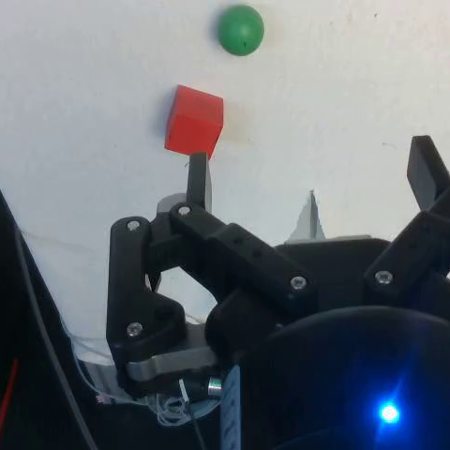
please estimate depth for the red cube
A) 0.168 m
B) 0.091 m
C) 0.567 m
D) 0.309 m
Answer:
C
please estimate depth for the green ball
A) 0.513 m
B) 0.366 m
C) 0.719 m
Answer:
A
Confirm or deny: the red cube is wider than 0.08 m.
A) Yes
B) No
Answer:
B
